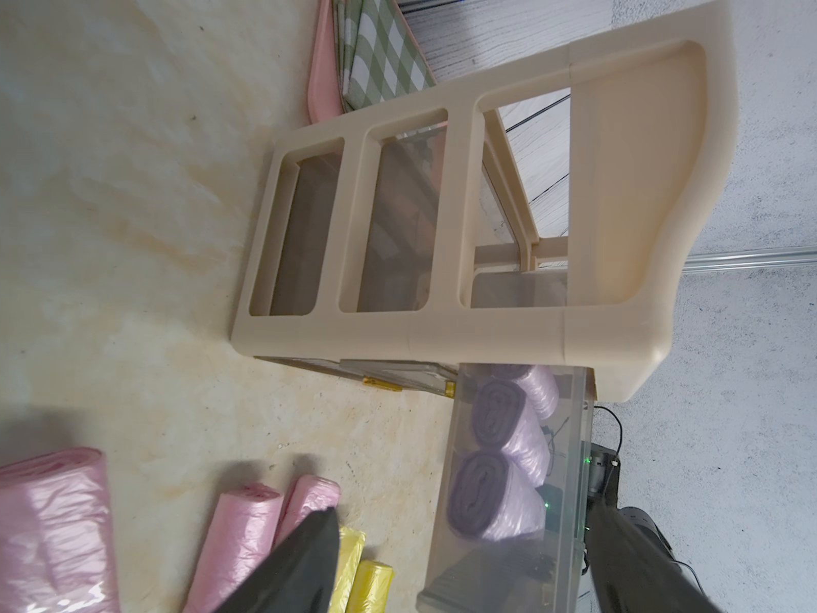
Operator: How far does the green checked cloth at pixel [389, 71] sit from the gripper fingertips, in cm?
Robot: 42.8 centimetres.
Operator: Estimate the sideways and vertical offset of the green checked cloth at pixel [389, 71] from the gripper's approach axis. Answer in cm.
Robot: Left 7.0 centimetres, up 14.9 centimetres.
